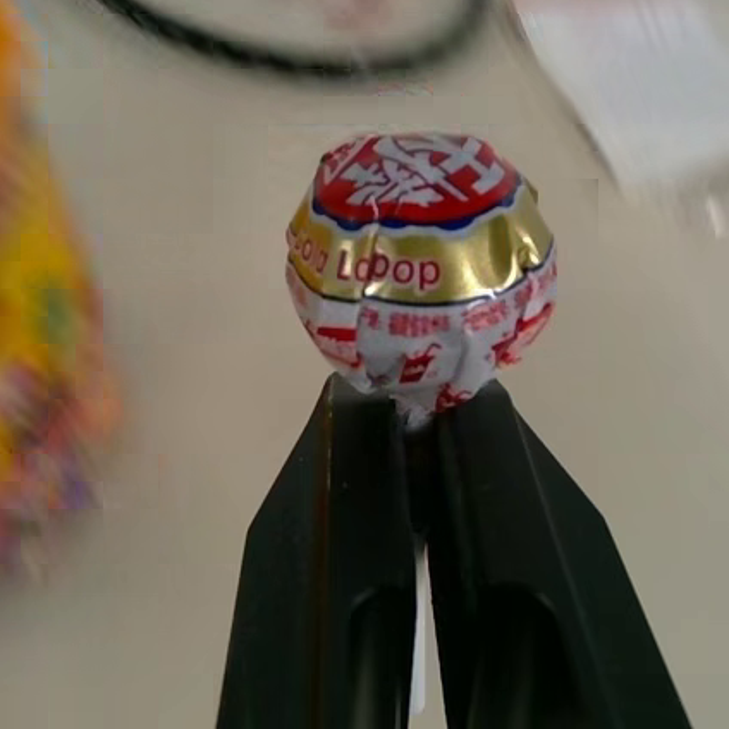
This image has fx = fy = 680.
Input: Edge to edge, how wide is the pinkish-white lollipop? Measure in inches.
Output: 1.2
